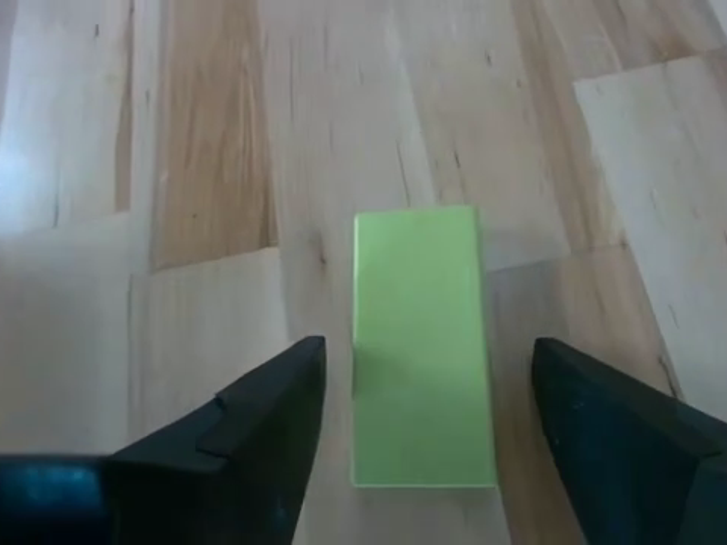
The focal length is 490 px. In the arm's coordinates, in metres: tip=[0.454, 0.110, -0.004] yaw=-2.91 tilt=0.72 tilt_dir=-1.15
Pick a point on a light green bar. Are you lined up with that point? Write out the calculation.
Light green bar: pixel (420, 348)
Where the gripper would land if lowered straight down: (438, 362)
Gap right in the image ≈ -0.004 m
Gap up in the image ≈ 0.002 m
Image right, in the arm's axes = (cos(yaw), sin(yaw)) = (cos(-2.91), sin(-2.91)) = (-0.973, -0.230)
Image up, in the arm's axes = (-sin(yaw), cos(yaw)) = (0.230, -0.973)
Move = gap right * image right + gap up * image up = -0.004 * (-0.973, -0.230) + 0.002 * (0.230, -0.973) = (0.004, -0.001) m
Target = tip + move = (0.454, 0.110) + (0.004, -0.001) = (0.458, 0.109) m
Length of the move = sqrt(0.004^2 + (-0.001)^2) = 0.004 m
Lined up (within 0.02 m)? 0.004 < 0.02, so yes
